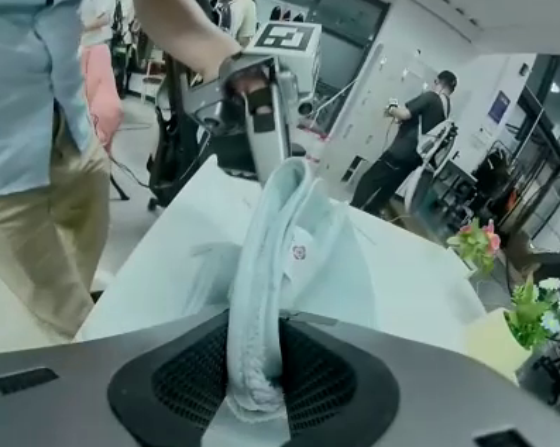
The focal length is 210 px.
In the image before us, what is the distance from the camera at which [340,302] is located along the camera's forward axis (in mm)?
252

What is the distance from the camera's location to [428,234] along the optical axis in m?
2.173

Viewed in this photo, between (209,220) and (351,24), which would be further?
(351,24)

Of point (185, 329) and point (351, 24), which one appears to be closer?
point (185, 329)

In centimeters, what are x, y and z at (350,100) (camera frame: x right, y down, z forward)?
(94.2, -156.9, 246.6)

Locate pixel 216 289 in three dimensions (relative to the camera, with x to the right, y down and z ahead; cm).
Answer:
(-6.2, 6.7, 20.4)

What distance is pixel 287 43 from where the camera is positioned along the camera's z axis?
0.162 meters

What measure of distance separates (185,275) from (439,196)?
3940 mm

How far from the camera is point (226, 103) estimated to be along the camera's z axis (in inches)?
7.58

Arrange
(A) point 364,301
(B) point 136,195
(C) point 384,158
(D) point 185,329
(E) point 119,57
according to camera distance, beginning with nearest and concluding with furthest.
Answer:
(D) point 185,329 < (A) point 364,301 < (B) point 136,195 < (C) point 384,158 < (E) point 119,57

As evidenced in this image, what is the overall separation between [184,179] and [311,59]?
66.1 centimetres

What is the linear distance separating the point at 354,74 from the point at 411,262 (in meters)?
3.142

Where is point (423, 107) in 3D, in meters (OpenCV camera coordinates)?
(1.150, -0.880, 1.388)

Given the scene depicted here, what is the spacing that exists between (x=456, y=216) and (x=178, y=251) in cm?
430.6

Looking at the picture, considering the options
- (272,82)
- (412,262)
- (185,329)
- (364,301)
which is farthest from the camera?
(412,262)

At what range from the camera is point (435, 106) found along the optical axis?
4.430ft

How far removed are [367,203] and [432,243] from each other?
5.217ft

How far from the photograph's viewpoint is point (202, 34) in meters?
0.193

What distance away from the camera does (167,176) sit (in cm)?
73.8

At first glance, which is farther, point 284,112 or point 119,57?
point 119,57

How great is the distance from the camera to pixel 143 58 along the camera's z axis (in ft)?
7.667

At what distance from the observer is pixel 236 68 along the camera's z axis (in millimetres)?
163
